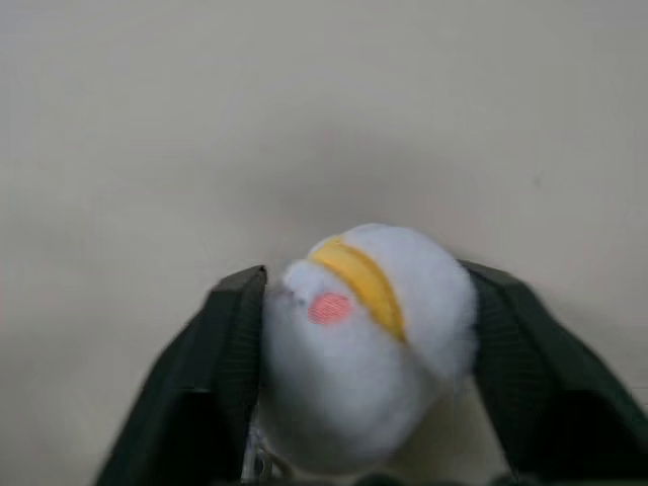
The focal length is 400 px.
[request] What's the distance from my viewpoint to the surface at x=252, y=285, in mm?
[reply] 84 mm from the camera.
[request] Depth to the soft white ball-like tag at x=370, y=339, please. I need it in mm.
[reply] Roughly 74 mm.
[request] Work out how far the surface at x=482, y=321 is from the camera's viewpoint. I need it in mm.
[reply] Its depth is about 80 mm.
[request] How much distance separates the camera from the surface at x=372, y=336, in mm?
[reply] Approximately 75 mm.
[request] Give me the depth of the surface at x=258, y=373. I need it in mm.
[reply] It's roughly 80 mm from the lens.
[request] Give the depth of the surface at x=398, y=397 relative to the camera. I need it in mm.
[reply] 75 mm from the camera.
[request] i need the depth for the surface at x=304, y=319
I need it in mm.
[reply] It's roughly 77 mm from the lens.
[request] Are the camera and the surface at x=391, y=434 more than 40 mm apart? Write 1 for yes and 0 for no.
[reply] 1
